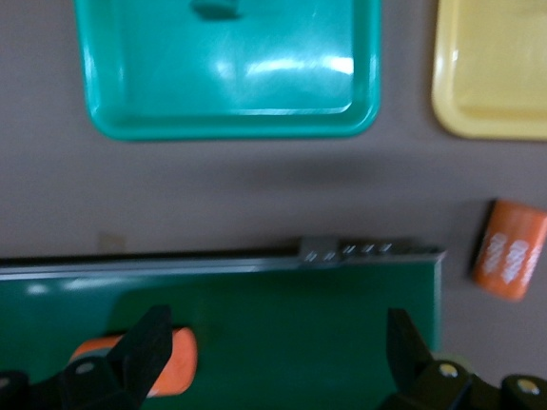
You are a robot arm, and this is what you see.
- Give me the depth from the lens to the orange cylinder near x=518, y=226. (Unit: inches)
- 12.6 inches from the camera.
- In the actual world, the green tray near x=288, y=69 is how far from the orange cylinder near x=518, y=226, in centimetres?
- Close to 24.5 centimetres.
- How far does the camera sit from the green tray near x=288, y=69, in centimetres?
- The camera is 32.8 centimetres from the green tray near x=288, y=69.
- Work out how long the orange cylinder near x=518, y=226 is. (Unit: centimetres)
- That's around 8.4 centimetres.
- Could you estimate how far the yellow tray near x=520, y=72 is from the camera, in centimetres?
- Approximately 32.1 centimetres.
